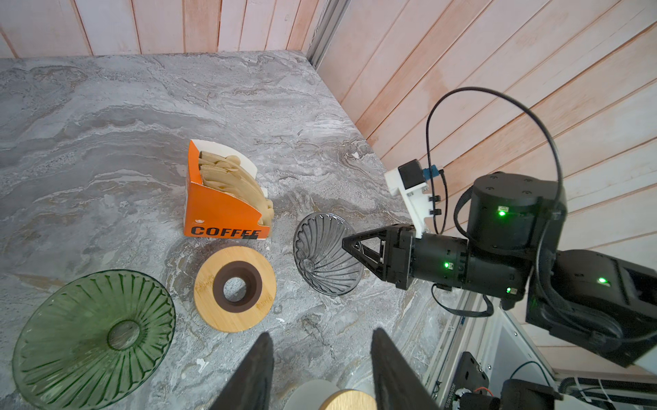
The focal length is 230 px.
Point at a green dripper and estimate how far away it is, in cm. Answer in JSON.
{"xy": [96, 337], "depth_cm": 22.0}
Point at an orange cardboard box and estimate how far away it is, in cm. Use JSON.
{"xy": [220, 213], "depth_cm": 27.3}
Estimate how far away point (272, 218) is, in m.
0.350
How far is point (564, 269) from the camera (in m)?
0.223
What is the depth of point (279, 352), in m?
0.310
